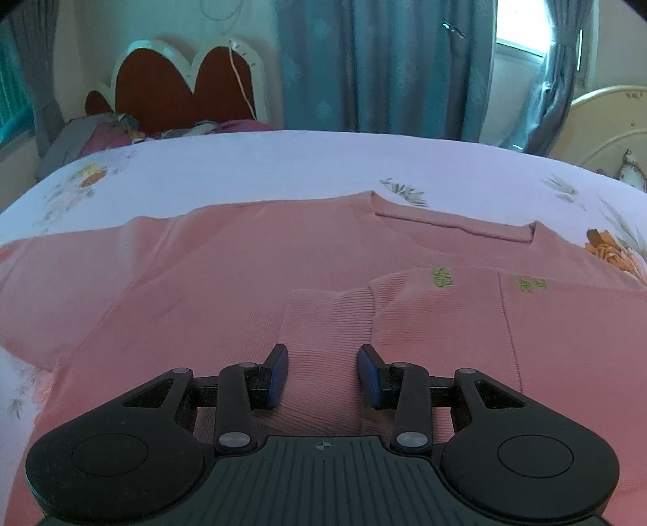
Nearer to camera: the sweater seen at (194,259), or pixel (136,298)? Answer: pixel (136,298)
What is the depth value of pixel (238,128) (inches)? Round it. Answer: approx. 50 inches
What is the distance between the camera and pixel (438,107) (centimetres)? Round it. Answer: approx. 99 centimetres
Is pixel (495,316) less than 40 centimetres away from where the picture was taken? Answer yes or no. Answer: yes
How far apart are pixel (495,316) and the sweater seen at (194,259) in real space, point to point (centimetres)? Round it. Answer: approx. 23 centimetres
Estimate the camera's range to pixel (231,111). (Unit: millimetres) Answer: approx. 1270 millimetres
